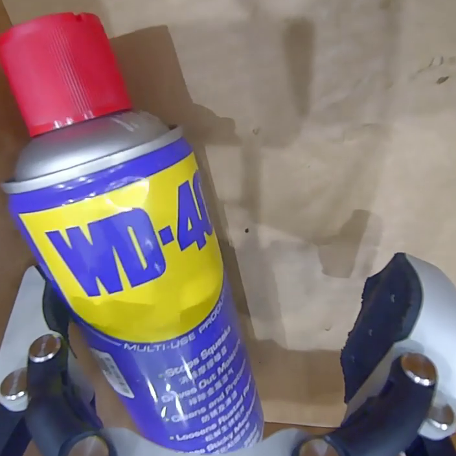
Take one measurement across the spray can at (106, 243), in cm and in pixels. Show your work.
Real span ≈ 5.7 cm
Edge pixels: (40, 265), (207, 211)
Apparent span = √((207 - 40)² + (265 - 211)²) = 176 px
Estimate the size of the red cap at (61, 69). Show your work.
Real span ≈ 3.1 cm
Edge pixels: (43, 16), (79, 121)
Apparent span = √((79 - 43)² + (121 - 16)²) = 111 px
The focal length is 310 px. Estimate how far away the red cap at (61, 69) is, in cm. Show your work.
Depth = focal length · real span / apparent span = 310 · 3.1 / 111 = 8.7 cm
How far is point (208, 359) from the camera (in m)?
0.118
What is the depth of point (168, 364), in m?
0.111
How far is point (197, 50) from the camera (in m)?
0.110
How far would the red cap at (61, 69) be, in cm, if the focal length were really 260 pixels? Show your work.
Depth = focal length · real span / apparent span = 260 · 3.1 / 111 = 7.3 cm
